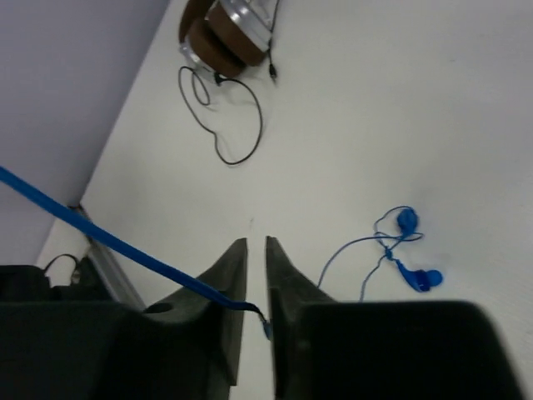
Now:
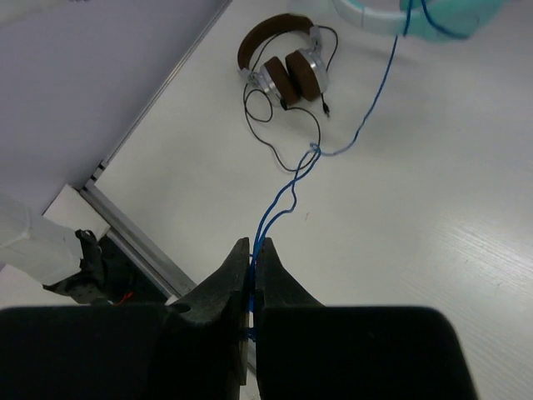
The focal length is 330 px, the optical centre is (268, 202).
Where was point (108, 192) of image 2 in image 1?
[90, 210]
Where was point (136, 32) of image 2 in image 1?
[91, 32]
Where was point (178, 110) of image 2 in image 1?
[140, 109]
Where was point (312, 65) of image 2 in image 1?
[234, 17]
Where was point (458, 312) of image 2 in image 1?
hidden
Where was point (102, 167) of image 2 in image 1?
[88, 182]
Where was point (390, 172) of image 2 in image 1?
[347, 148]
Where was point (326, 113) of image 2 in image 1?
[273, 78]
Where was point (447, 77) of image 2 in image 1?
out of view
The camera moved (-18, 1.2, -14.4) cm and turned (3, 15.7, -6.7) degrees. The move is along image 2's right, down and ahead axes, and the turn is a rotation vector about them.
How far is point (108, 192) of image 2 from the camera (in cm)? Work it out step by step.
Same point in image 1: (90, 210)
Lens distortion: small
Corrected for the turn = (90, 210) rotated by (-3, -15.7, 6.7) degrees = (-52, 199)
Parallax in x = -52 - 108 = -160 px
Pixels from centre = -52 - 268 = -320 px
Depth = (focal length * move right - pixels from centre * move ahead) / parallax = (330 * (-18) - (-320) * (-14.4)) / (-160) = (-5940 - 4608) / (-160) = -10548 / (-160) = 65.9 cm
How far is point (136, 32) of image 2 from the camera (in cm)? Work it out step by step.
Same point in image 1: (91, 32)
Lens distortion: small
Corrected for the turn = (91, 32) rotated by (-3, -15.7, 6.7) degrees = (-14, -7)
Parallax in x = -14 - 136 = -150 px
Pixels from centre = -14 - 268 = -282 px
Depth = (focal length * move right - pixels from centre * move ahead) / parallax = (330 * (-18) - (-282) * (-14.4)) / (-150) = (-5940 - 4060.8) / (-150) = -10000.8 / (-150) = 66.7 cm
